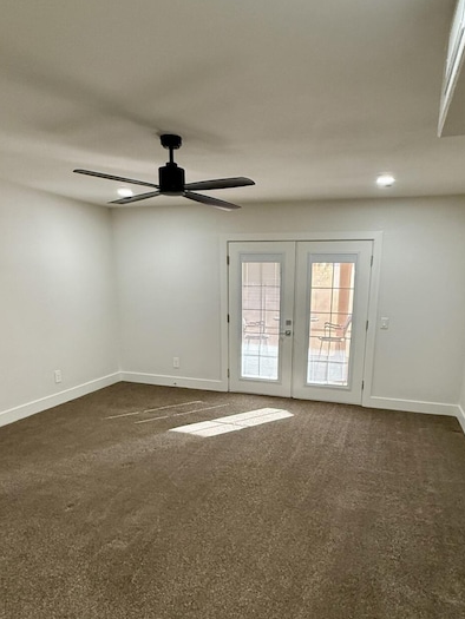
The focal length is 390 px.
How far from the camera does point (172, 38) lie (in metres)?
1.70

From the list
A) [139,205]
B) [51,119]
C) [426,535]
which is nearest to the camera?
[426,535]

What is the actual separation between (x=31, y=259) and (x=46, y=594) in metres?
3.45

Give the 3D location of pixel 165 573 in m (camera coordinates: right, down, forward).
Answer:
(-0.34, 1.37, 1.87)

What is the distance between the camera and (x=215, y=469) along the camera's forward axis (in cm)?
298

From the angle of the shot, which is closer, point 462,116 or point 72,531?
point 462,116

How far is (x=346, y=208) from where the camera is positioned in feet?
15.0

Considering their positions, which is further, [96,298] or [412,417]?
[96,298]

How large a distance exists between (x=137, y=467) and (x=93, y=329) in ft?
8.64

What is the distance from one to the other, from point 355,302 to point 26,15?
3750 millimetres

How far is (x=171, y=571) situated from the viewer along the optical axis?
6.17 feet

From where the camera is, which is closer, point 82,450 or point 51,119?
point 51,119

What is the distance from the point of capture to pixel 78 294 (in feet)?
16.5

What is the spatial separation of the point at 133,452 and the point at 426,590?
2.48 meters

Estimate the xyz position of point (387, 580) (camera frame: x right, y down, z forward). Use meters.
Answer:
(0.80, 1.40, 1.77)

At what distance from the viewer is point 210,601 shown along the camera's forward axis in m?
1.67

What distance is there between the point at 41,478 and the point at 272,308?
9.98 feet

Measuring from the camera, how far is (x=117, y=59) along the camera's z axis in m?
1.85

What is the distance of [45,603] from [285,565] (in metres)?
1.17

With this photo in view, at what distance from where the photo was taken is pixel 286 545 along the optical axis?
6.75 ft

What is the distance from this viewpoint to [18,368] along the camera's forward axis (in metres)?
4.26

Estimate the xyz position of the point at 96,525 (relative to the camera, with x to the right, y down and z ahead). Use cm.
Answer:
(-84, 134, 230)

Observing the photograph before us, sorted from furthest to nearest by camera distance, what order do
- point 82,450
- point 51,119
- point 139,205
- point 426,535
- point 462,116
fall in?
point 139,205 → point 82,450 → point 51,119 → point 426,535 → point 462,116
